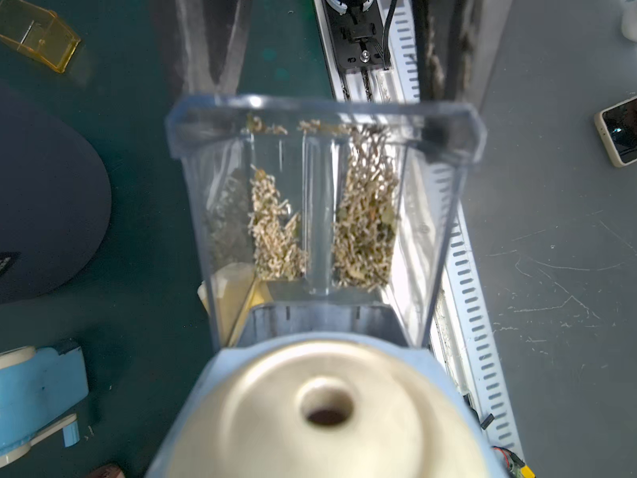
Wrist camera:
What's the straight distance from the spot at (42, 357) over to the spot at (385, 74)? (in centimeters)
Approx. 45.9cm.
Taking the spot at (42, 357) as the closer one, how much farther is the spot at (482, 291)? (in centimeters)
Approx. 8.7cm.
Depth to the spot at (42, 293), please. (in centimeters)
Approx. 28.2cm.
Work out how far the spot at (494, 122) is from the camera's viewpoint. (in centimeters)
Approx. 35.0cm.
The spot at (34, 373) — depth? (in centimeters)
Approx. 23.5cm.
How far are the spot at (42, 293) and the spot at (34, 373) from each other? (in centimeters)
Approx. 8.4cm.
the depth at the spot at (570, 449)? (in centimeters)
Approx. 33.0cm.
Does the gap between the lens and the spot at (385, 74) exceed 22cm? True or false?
True.
